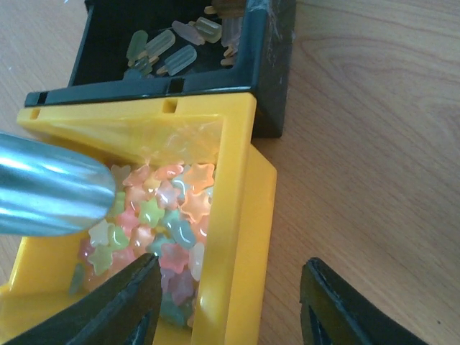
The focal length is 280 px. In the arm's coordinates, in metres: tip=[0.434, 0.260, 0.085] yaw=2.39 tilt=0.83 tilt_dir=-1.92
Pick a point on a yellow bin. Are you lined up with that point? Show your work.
Yellow bin: pixel (192, 129)
Going straight down, the gripper lands at: (233, 271)
Offset right in the image ≈ -0.021 m
Offset up in the image ≈ 0.057 m
Image right, in the arm's axes = (cos(yaw), sin(yaw)) = (cos(2.39), sin(2.39)) = (-0.731, 0.683)
Image up, in the arm's axes = (-sin(yaw), cos(yaw)) = (-0.683, -0.731)
Move = offset right · image right + offset up · image up = -0.021 · (-0.731, 0.683) + 0.057 · (-0.683, -0.731) = (-0.024, -0.056) m
Goal = tip + move = (0.434, 0.260) + (-0.024, -0.056) = (0.410, 0.204) m
Distance to move = √((-0.024)² + (-0.056)²) = 0.061 m
Lined up (within 0.02 m)? 0.061 ≥ 0.02, so no
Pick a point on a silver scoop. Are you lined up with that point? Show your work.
Silver scoop: pixel (56, 190)
Going straight down, the gripper lands at: (233, 271)
Offset right in the image ≈ -0.110 m
Offset up in the image ≈ 0.038 m
Image right, in the arm's axes = (cos(yaw), sin(yaw)) = (cos(2.39), sin(2.39)) = (-0.731, 0.683)
Image up, in the arm's axes = (-sin(yaw), cos(yaw)) = (-0.683, -0.731)
Move = offset right · image right + offset up · image up = -0.110 · (-0.731, 0.683) + 0.038 · (-0.683, -0.731) = (0.054, -0.103) m
Goal = tip + move = (0.434, 0.260) + (0.054, -0.103) = (0.488, 0.157) m
Distance to move = √(0.054² + (-0.103)²) = 0.116 m
Lined up (within 0.02 m)? 0.116 ≥ 0.02, so no
